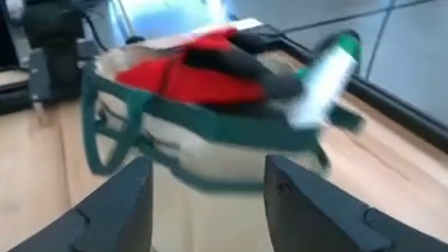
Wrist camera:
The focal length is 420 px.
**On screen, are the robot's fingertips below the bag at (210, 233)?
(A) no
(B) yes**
(A) no

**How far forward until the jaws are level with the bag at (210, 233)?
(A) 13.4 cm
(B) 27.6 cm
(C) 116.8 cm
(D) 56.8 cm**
(A) 13.4 cm

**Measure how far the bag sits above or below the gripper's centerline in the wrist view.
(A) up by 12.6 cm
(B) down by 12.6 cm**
(B) down by 12.6 cm

